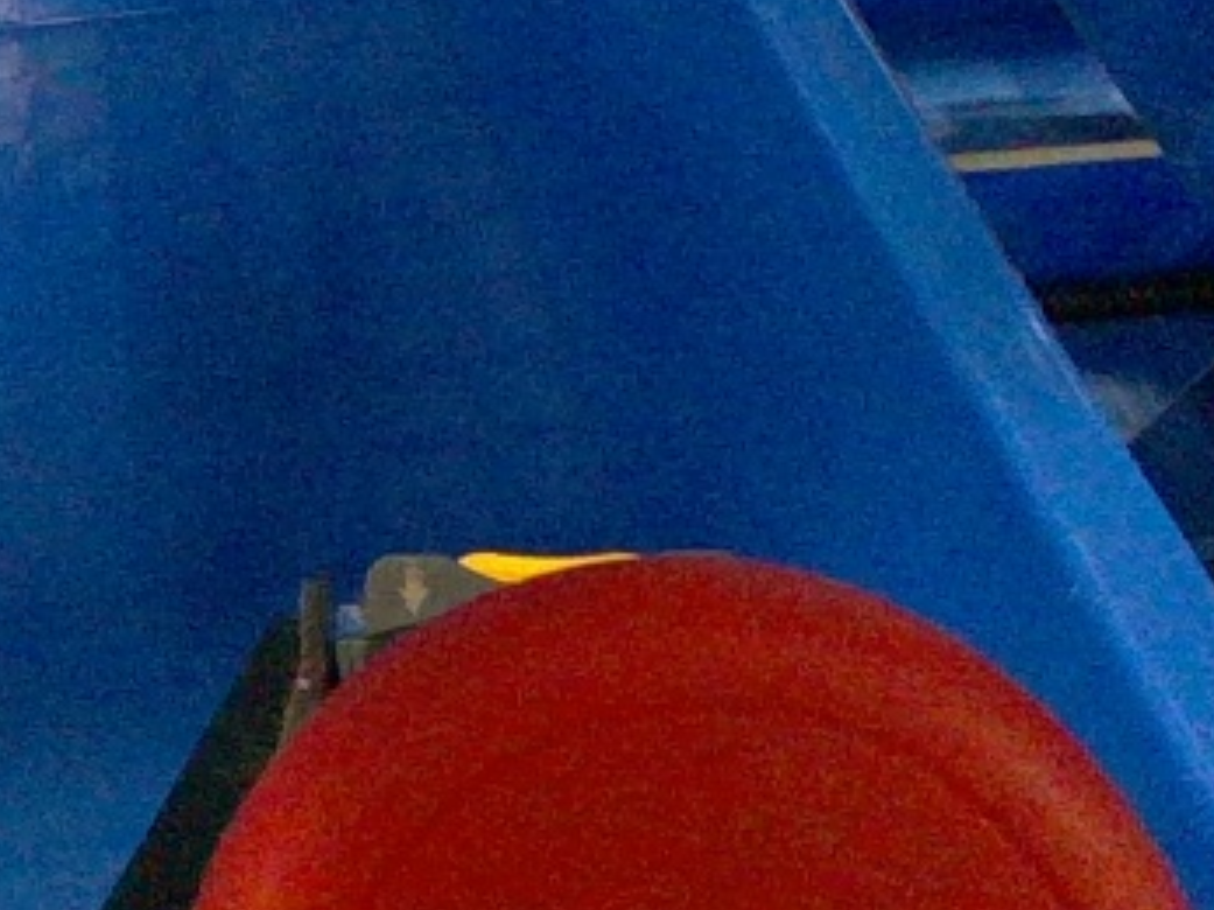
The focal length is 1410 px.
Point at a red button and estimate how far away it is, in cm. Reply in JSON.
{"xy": [704, 890], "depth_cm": 6.0}
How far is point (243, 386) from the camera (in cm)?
42.0
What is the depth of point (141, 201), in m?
0.471
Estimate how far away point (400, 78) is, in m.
0.508
